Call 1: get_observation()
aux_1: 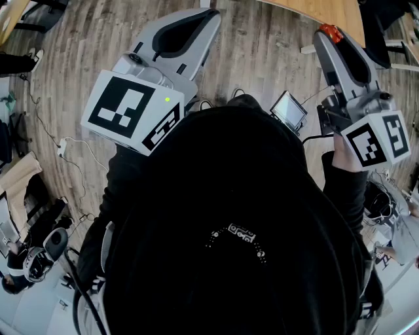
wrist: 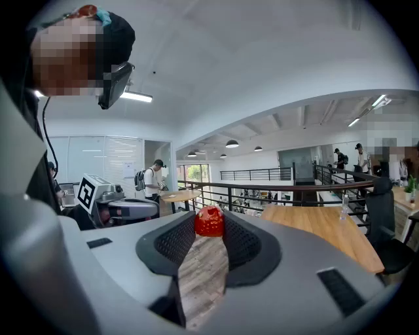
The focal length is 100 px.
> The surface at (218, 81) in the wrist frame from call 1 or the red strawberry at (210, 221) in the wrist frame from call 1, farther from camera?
surface at (218, 81) in the wrist frame from call 1
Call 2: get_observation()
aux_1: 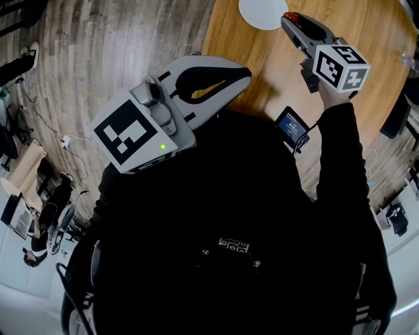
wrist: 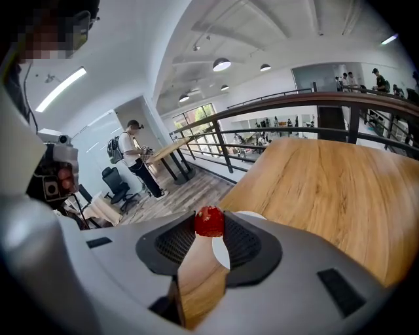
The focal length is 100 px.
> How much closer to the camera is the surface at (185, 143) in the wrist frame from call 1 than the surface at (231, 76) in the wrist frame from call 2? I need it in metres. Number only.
1.13
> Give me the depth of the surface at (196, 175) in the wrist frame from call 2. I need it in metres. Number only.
1.73
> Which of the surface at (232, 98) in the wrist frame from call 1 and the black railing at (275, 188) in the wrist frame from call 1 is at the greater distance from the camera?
surface at (232, 98) in the wrist frame from call 1
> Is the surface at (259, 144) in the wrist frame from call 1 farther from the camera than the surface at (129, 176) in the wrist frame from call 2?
Yep.
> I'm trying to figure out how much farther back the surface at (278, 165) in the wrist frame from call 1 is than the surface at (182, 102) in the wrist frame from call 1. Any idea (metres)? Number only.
1.96
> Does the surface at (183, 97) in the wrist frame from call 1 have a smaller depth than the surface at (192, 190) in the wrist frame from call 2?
Nope.
